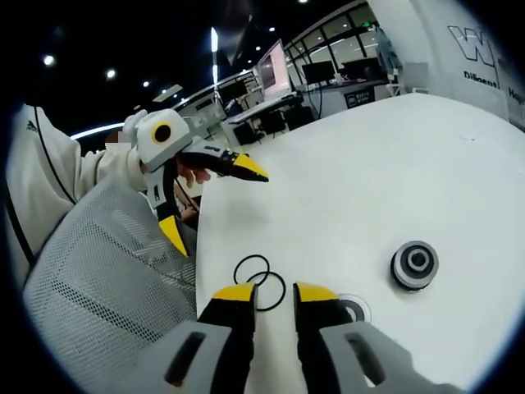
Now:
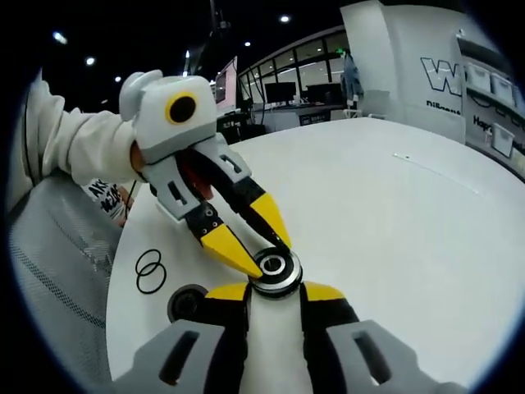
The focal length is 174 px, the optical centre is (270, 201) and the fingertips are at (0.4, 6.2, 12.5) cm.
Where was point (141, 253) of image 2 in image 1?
[239, 260]
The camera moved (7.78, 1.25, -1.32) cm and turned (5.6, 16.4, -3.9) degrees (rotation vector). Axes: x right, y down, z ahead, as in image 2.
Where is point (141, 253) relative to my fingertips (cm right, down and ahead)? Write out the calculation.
Same point in image 1: (239, 260)
Lens distortion: too large to triangulate
Estimated depth ≈ 17.8 cm
Right of the camera ≈ -17.3 cm
Down from the camera ≈ 6.9 cm
From the fingertips = (right, down, depth) - fingertips = (-17.3, 6.9, 17.8) - (0.4, 6.2, 12.5) = (-17.7, 0.7, 5.3) cm
Between the fingers? no
